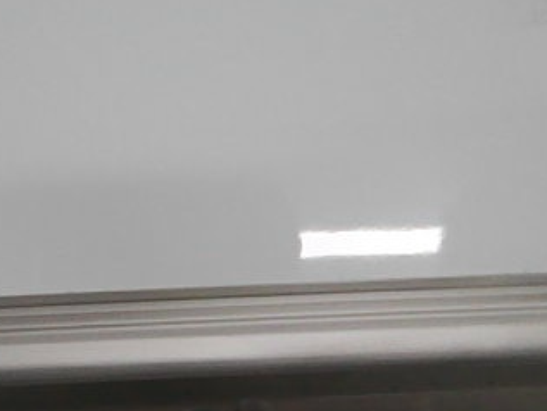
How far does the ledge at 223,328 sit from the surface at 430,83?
7.6 cm

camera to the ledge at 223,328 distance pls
19.9 cm

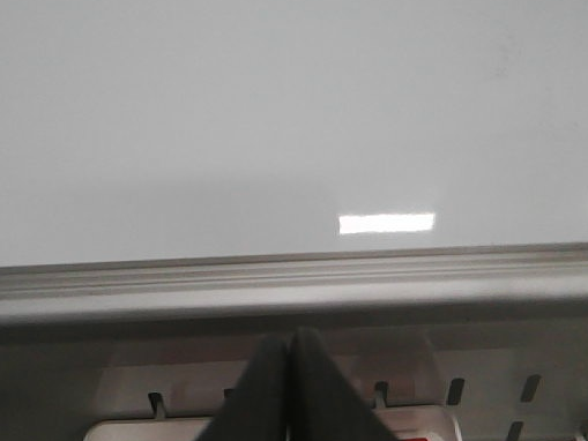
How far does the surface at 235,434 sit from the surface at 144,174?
14.2 cm

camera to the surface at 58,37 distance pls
20.2 cm

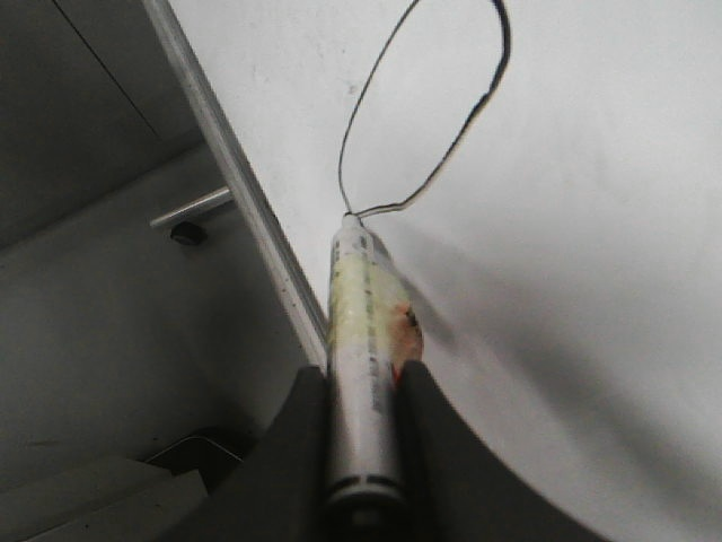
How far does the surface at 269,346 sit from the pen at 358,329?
108.5 cm

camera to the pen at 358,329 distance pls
11.4 cm

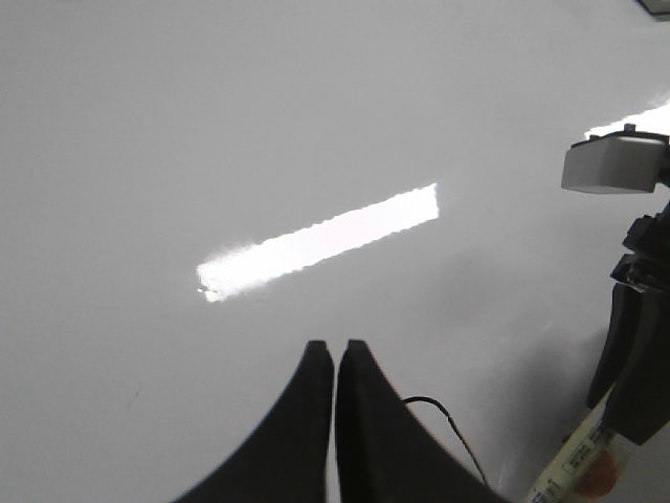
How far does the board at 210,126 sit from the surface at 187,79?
5.9 cm

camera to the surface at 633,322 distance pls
27.3 cm

